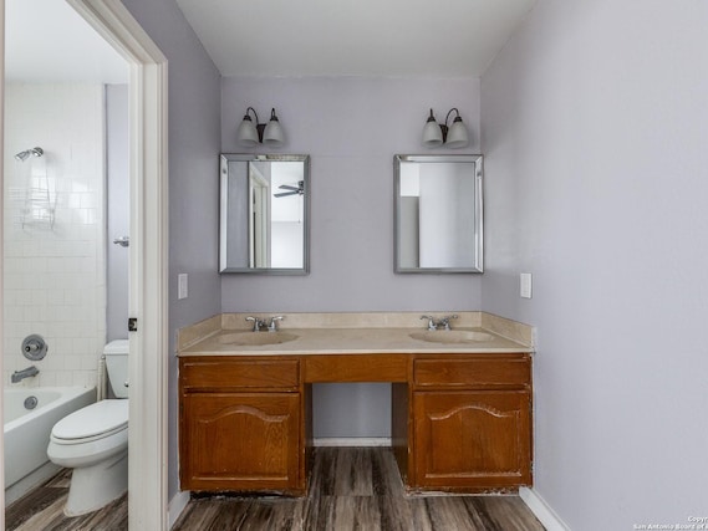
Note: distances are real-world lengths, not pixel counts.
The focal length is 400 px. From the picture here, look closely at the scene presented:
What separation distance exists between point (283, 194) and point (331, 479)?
1.64 metres

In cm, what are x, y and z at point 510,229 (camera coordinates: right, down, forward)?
(83, -19, 216)

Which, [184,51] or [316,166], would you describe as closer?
[184,51]

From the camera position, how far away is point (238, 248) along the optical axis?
245cm

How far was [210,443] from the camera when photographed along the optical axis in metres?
1.86

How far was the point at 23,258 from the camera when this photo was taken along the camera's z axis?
8.33 feet

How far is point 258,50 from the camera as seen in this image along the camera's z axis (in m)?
2.21

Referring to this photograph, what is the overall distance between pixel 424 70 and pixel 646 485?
7.37 feet

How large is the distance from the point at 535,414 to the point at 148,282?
1829 mm

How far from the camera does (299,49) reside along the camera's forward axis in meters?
2.20

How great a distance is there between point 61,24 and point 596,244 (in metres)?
2.64

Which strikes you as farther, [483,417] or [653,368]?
[483,417]

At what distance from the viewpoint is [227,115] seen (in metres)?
2.47

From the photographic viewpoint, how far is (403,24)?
1.99 meters

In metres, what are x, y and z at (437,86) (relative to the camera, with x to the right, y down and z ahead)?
(0.52, -1.12, 2.54)

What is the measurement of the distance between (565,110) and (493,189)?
0.78m

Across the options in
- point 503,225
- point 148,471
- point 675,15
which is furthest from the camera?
point 503,225

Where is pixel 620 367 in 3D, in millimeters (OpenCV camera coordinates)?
(867, 333, 1346)

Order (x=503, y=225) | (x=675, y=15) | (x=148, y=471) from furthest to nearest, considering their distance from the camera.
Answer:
1. (x=503, y=225)
2. (x=148, y=471)
3. (x=675, y=15)

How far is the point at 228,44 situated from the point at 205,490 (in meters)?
2.26

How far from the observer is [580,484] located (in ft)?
5.11

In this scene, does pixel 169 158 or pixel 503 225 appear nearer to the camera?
pixel 169 158

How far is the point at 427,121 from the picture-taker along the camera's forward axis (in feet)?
8.17
